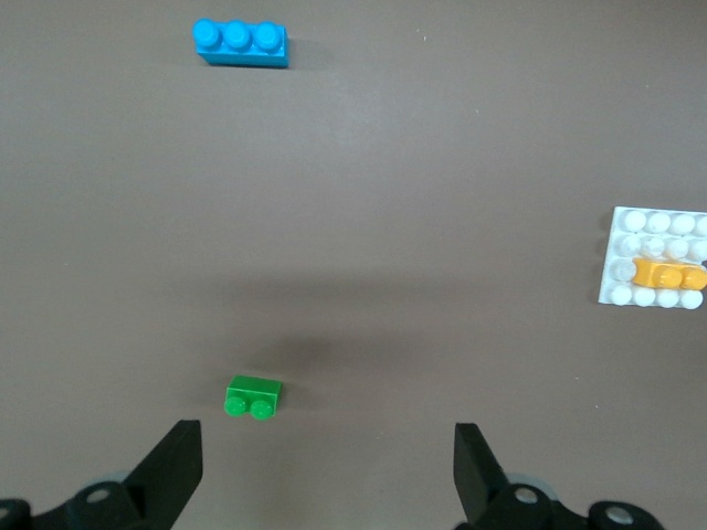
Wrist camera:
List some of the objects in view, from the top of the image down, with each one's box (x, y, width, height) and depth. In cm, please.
1. blue toy brick: [192, 19, 96, 49], 43.8 cm
2. white toy baseplate: [599, 206, 108, 103], 53.6 cm
3. orange toy brick: [633, 258, 74, 32], 51.6 cm
4. green toy brick: [224, 375, 58, 46], 52.8 cm

